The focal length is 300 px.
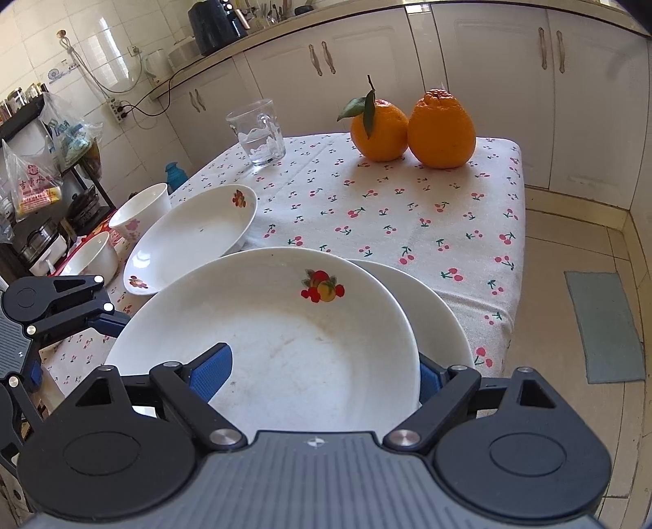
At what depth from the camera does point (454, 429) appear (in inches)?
2.19

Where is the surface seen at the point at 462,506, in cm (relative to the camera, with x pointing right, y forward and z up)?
(2.5, 3.6, -3.8)

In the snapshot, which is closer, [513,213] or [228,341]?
[228,341]

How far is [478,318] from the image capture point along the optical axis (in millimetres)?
180

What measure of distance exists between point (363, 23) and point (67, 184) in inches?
65.58

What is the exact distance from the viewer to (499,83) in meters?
0.690

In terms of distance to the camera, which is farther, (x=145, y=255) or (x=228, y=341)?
(x=145, y=255)

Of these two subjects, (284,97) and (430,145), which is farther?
(284,97)

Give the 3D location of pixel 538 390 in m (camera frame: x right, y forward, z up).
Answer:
(0.067, 0.069, -0.034)

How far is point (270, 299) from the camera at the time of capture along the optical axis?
17.9cm

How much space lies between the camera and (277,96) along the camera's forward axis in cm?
118.8

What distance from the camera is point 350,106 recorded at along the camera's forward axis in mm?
310

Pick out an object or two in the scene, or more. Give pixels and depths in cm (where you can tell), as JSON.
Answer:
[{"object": "white cloth", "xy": [366, 195], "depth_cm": 31.8}, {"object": "table", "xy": [468, 227], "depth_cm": 23.9}, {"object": "glass mug", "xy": [258, 132]}, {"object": "oval dish", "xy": [191, 240], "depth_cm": 36.6}]

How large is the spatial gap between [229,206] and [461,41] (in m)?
0.914

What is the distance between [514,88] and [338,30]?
64.3 centimetres

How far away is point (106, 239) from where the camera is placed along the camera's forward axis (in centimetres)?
35.3

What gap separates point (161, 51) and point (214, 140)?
0.753 meters

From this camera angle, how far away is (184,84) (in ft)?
4.381
